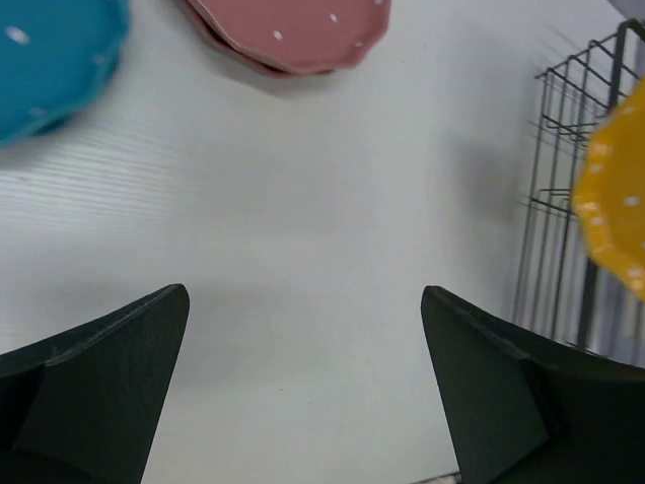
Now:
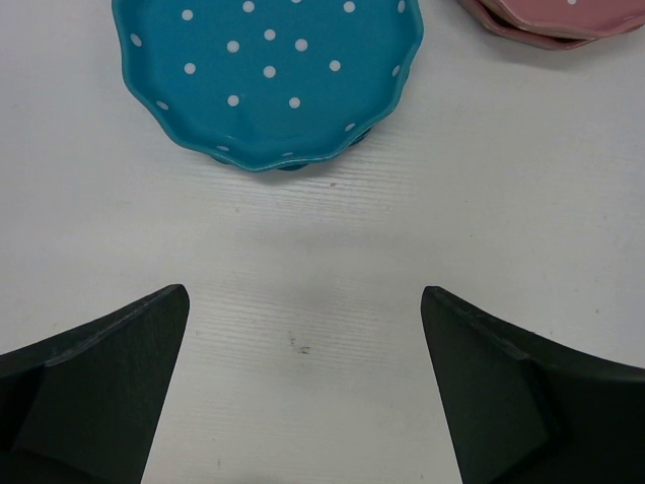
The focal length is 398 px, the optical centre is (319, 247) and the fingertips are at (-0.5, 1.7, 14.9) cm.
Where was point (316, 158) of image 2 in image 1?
out of view
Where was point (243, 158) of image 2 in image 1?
out of view
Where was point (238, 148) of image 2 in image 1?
out of view
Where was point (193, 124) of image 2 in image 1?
out of view
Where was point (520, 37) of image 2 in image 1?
[236, 56]
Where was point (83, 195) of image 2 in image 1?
out of view
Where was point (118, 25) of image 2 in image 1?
out of view
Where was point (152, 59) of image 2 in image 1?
out of view
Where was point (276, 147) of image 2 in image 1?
out of view
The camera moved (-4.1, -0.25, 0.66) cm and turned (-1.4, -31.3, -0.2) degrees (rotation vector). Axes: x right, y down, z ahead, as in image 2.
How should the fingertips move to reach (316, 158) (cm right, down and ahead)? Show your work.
Same point in image 1: out of view, so can't triangulate
Depth ~ 24.8 cm
Right of the camera = (x - centre x) * depth / focal length = (316 - 319) * 24.8 / 398 = -0.2 cm
Down from the camera = (y - centre y) * depth / focal length = (158 - 247) * 24.8 / 398 = -5.5 cm
Offset = (right, down, depth) - fingertips = (-0.2, -5.5, 24.8) - (-0.5, 1.7, 14.9) = (0.3, -7.2, 9.9) cm
Is that point where the fingertips would close? no
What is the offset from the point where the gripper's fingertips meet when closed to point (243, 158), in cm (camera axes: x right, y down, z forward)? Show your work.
Same point in image 1: out of view, so can't triangulate
Depth ~ 25.5 cm
Right of the camera = (x - centre x) * depth / focal length = (243 - 319) * 25.5 / 398 = -4.9 cm
Down from the camera = (y - centre y) * depth / focal length = (158 - 247) * 25.5 / 398 = -5.7 cm
Offset = (right, down, depth) - fingertips = (-4.9, -5.7, 25.5) - (-0.5, 1.7, 14.9) = (-4.4, -7.4, 10.6) cm
Is that point where the fingertips would close? no
